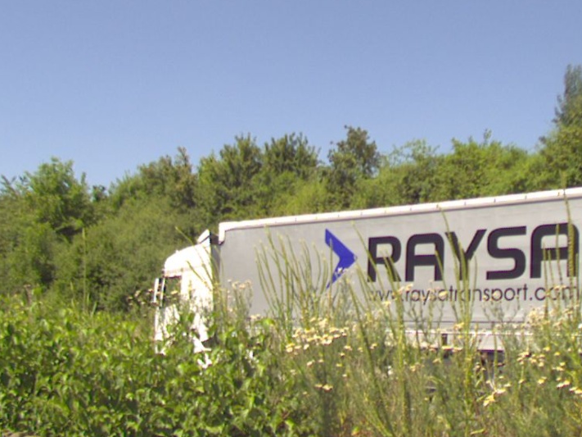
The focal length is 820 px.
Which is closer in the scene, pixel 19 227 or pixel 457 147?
pixel 457 147

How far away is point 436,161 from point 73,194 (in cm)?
2976

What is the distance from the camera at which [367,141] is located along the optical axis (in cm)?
3646

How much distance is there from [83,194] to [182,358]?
182ft

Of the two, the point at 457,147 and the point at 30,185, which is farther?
the point at 30,185

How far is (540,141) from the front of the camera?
1258 inches

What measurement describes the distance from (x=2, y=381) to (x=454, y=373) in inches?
91.7

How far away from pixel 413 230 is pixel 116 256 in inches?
1062

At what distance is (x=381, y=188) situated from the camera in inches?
1316

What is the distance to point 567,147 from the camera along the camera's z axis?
97.5 ft

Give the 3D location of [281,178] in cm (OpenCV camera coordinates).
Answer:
(-45, -191, 4124)

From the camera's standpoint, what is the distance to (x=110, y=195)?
61671mm

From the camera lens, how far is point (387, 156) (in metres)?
35.2

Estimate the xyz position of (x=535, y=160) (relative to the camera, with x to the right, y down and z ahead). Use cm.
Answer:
(931, -213, 3126)

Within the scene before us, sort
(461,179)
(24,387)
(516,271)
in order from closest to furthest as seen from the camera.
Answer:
1. (24,387)
2. (516,271)
3. (461,179)

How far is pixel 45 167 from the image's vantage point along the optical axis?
2168 inches

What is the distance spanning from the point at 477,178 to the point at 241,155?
1366 centimetres

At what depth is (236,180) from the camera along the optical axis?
138 ft

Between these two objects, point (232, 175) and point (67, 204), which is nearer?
point (232, 175)

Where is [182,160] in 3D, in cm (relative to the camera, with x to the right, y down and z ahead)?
(-596, -307, 4563)

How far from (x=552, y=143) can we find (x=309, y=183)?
450 inches

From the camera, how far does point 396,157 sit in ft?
116

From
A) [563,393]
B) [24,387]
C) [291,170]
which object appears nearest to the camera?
[563,393]
